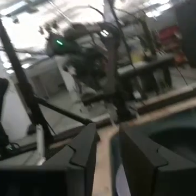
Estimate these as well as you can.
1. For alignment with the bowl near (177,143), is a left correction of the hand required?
No
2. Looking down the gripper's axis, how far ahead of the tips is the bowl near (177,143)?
8.4 in
